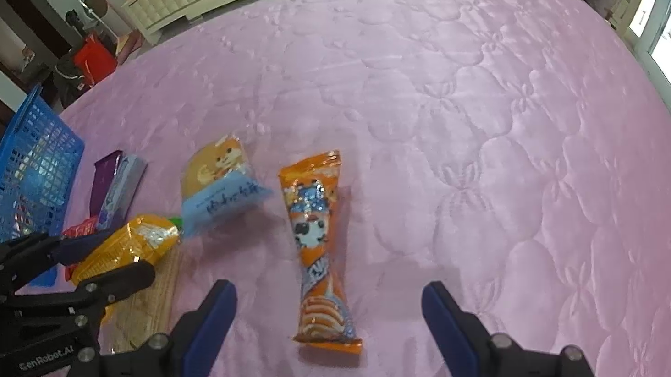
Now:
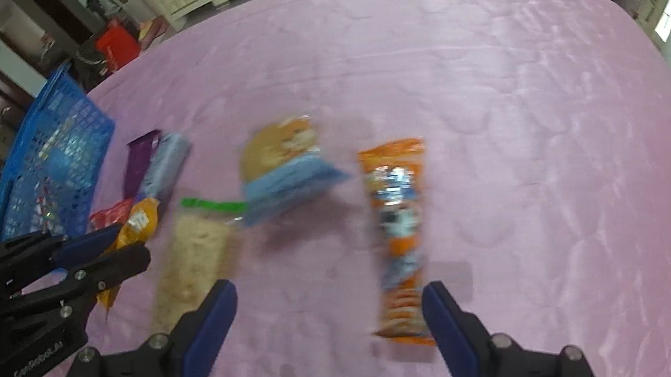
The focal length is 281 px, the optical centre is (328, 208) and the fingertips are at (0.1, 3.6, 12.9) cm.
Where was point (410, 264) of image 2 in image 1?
[318, 273]
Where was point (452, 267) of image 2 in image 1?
[370, 274]
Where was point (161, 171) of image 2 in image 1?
[119, 190]
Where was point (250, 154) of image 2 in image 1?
[191, 172]
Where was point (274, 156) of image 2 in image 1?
[208, 174]
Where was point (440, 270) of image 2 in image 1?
[358, 278]
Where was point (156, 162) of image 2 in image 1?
[116, 181]
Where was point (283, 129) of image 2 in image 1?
[219, 148]
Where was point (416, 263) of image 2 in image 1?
[322, 271]
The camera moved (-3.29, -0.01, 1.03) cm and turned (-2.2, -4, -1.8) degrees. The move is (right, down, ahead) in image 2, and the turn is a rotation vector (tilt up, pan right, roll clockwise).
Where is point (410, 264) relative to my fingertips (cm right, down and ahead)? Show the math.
In image 1: (318, 273)
Lens distortion: small
With the camera's turn undone = (318, 273) rotated by (2.2, 4, 1.8) degrees = (336, 262)
Disparity in x = 336 − 410 = -74 px
Pixels from centre = 336 − 328 = 8 px
Depth = (focal length × move right − pixels from centre × move ahead) ÷ disparity = (281 × (-3.29) − 8 × 1.03) ÷ (-74) = (-924.49 − 8.24) ÷ (-74) = -932.73 ÷ (-74) = 12.6 cm
Right of the camera ≈ 3.8 cm
Down from the camera ≈ 2.6 cm
From the fingertips = (right, down, depth) − fingertips = (3.8, 2.6, 12.6) − (0.1, 3.6, 12.9) = (3.7, -1.0, -0.3) cm
Between the fingers? maybe
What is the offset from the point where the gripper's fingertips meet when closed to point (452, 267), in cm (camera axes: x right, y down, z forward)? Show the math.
In image 1: (370, 274)
Lens distortion: too large to triangulate
Estimated depth ≈ 13.6 cm
Right of the camera ≈ 6.5 cm
Down from the camera ≈ 3.1 cm
From the fingertips = (right, down, depth) − fingertips = (6.5, 3.1, 13.6) − (0.1, 3.6, 12.9) = (6.4, -0.5, 0.7) cm
Between the fingers? no
